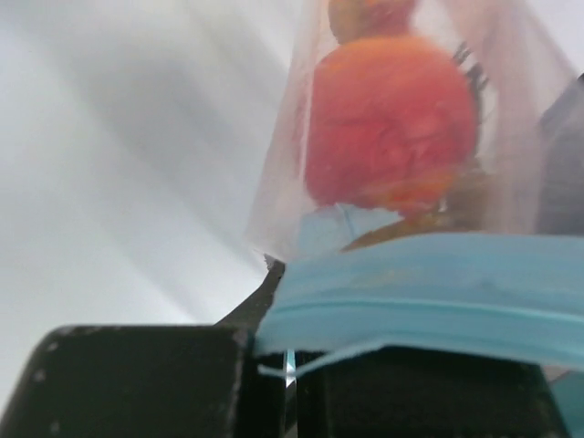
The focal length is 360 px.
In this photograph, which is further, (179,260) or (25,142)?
(179,260)

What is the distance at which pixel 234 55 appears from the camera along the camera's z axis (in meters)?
0.266

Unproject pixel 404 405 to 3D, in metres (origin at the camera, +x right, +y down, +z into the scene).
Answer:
(0.009, 0.016, 0.030)

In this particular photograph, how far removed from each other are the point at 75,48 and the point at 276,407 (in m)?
0.261

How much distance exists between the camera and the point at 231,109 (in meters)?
0.272

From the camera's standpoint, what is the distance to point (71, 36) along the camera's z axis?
230 millimetres

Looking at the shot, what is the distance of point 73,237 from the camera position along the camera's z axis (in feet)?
0.816

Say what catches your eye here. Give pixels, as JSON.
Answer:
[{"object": "clear bag", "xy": [279, 202]}, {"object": "red fruit", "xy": [392, 118]}]

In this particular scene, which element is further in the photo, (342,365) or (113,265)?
(113,265)

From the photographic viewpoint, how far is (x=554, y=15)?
0.365m

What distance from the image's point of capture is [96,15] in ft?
0.763

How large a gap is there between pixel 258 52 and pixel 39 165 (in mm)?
173

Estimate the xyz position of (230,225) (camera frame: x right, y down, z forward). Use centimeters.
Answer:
(-5.1, 0.8, 28.7)

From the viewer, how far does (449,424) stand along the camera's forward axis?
0.029 m

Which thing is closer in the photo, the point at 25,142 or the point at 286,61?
the point at 25,142

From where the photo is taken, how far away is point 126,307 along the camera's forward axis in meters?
0.271

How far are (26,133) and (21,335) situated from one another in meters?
0.140

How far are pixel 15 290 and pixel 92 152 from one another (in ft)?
0.356
